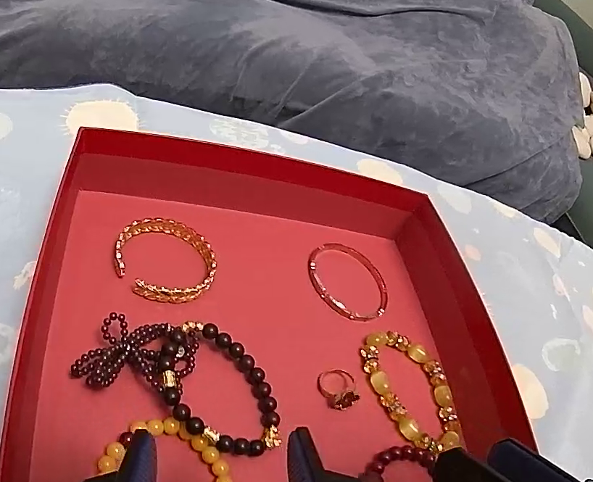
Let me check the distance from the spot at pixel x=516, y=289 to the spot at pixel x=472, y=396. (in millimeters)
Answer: approx. 185 millimetres
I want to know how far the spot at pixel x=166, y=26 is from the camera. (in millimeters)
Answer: approx. 700 millimetres
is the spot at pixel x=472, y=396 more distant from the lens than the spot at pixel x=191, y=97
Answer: no
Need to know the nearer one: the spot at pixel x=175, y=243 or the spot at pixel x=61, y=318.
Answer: the spot at pixel x=61, y=318
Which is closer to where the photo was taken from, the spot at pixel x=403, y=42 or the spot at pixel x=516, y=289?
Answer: the spot at pixel x=516, y=289
